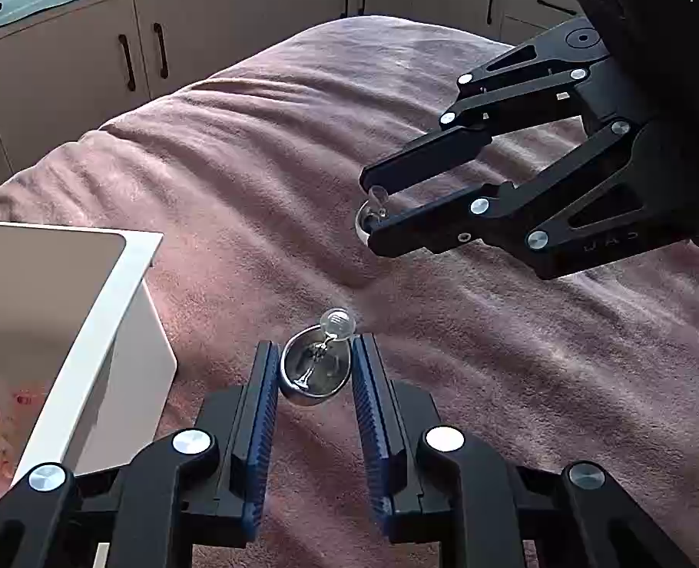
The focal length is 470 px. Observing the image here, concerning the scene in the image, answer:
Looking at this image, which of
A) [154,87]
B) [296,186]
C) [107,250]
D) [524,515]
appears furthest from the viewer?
[154,87]

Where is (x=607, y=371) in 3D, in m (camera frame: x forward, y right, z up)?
(0.257, 0.159, -0.057)

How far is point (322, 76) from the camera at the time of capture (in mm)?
477

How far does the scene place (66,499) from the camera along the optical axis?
0.06 m

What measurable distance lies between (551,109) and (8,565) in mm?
226

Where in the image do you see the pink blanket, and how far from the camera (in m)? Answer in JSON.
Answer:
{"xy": [534, 396], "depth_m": 0.247}

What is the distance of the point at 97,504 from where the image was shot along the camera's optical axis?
65 mm

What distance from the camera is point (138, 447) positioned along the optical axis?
0.20m

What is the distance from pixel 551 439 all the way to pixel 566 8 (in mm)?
1405

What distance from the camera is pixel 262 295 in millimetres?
293

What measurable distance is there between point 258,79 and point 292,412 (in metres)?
0.40

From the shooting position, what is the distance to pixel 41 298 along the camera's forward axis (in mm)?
234

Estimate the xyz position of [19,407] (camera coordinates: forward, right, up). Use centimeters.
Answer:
(21.8, -18.7, -7.7)

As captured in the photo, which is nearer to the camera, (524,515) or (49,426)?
(524,515)

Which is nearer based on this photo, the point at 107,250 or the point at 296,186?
the point at 107,250

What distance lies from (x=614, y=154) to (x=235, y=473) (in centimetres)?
15.1

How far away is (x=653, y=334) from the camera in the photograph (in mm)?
268

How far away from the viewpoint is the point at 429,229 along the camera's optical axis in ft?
0.59

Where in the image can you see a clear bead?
(316, 367)
